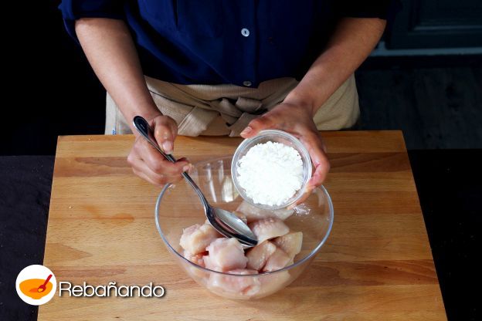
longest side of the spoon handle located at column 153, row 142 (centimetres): 13.5
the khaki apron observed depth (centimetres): 133.9
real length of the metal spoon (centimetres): 21.5
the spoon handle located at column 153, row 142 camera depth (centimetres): 110.0
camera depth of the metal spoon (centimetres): 114.0
